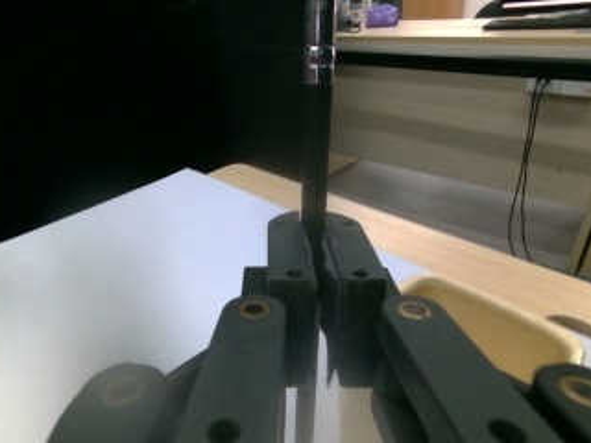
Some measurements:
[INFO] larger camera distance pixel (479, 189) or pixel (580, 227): pixel (479, 189)
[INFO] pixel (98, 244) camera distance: 0.468 m
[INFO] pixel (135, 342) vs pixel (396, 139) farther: pixel (396, 139)
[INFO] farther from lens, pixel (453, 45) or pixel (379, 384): pixel (453, 45)
